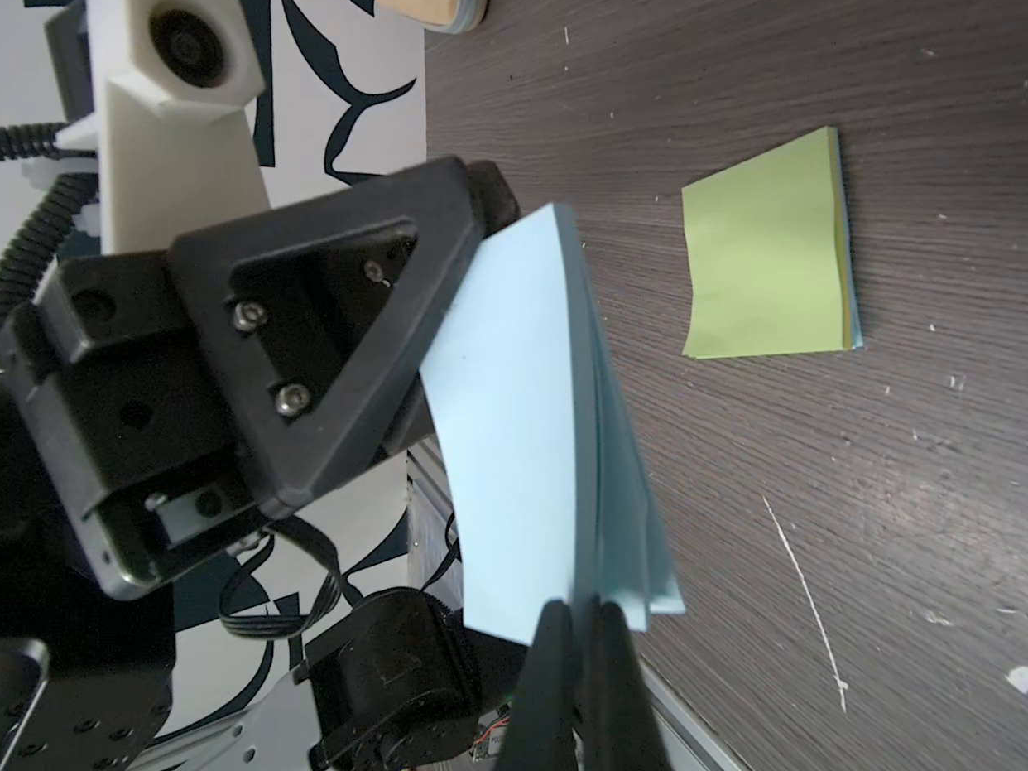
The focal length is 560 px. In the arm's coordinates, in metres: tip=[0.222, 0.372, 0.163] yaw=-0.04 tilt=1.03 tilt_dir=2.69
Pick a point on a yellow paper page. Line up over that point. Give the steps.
Yellow paper page: pixel (770, 305)
Going straight down, the gripper lands at: (676, 593)
Error right in the image ≈ -0.073 m, ignoring height (the point only appears right of the landing spot because of the viewpoint)
Error up in the image ≈ 0.039 m
Image right, in the arm's axes = (cos(yaw), sin(yaw)) = (cos(-0.04), sin(-0.04)) = (0.999, -0.040)
Image up, in the arm's axes = (-sin(yaw), cos(yaw)) = (0.040, 0.999)
Move = error right × image right + error up × image up = -0.073 × (0.999, -0.040) + 0.039 × (0.040, 0.999) = (-0.071, 0.042) m
Goal = tip + move = (0.222, 0.372) + (-0.071, 0.042) = (0.151, 0.414) m
Length of the move = √((-0.071)² + 0.042²) = 0.082 m
Lined up before the move (within 0.02 m)? 0.082 ≥ 0.02, so no
